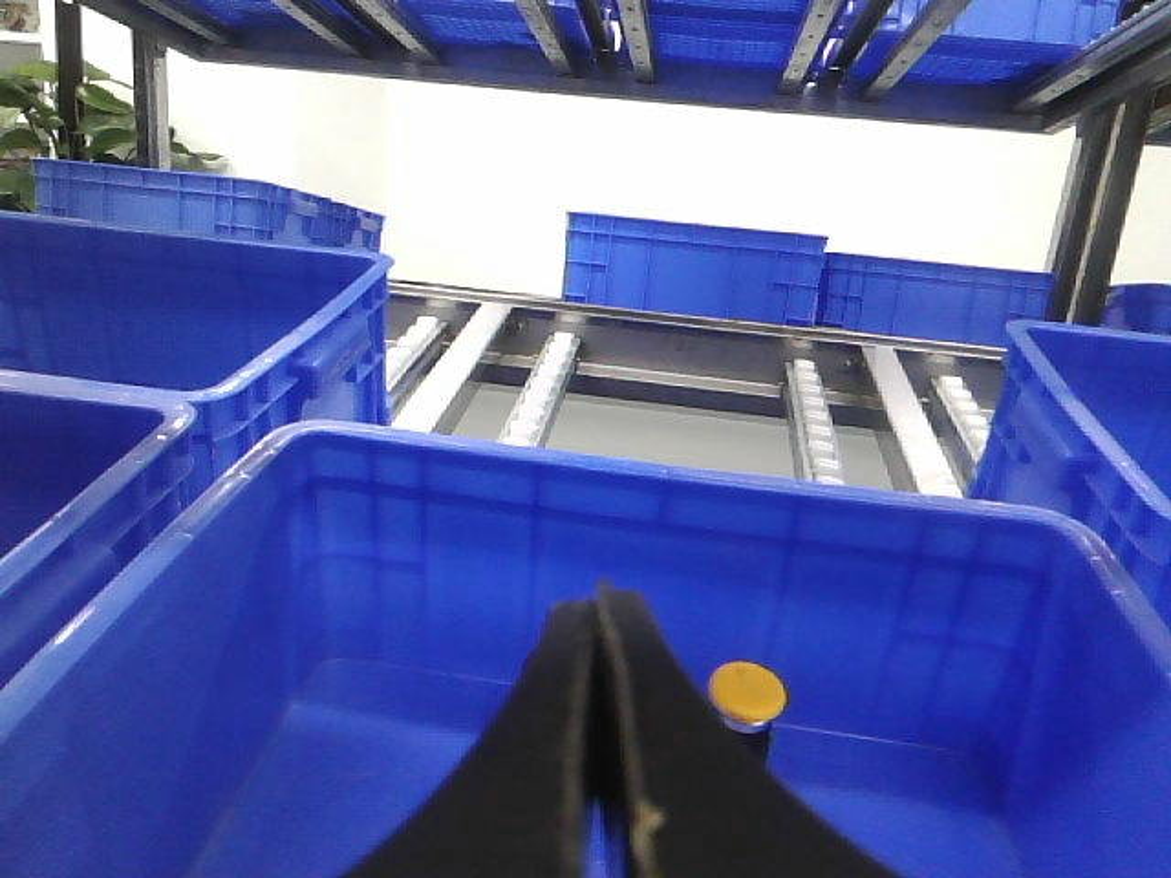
Hey, how wide's the small round yellow-orange button cap? A rough figure will do.

about 4 cm

